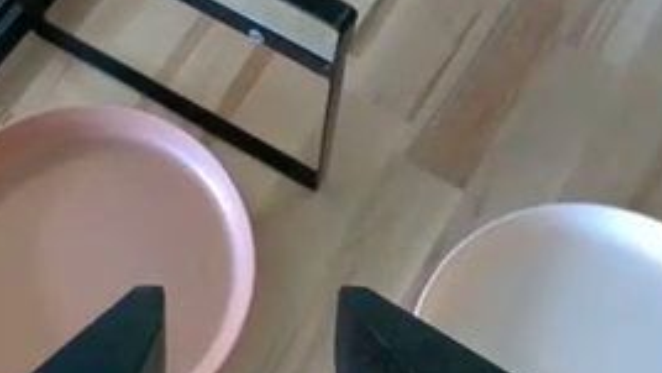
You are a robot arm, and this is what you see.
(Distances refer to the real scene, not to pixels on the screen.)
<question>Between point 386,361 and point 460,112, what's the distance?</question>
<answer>16.1 inches</answer>
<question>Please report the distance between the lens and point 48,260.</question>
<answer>16.6 inches</answer>
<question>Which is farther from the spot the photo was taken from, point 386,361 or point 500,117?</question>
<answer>point 500,117</answer>
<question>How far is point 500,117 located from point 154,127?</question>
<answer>7.9 inches</answer>
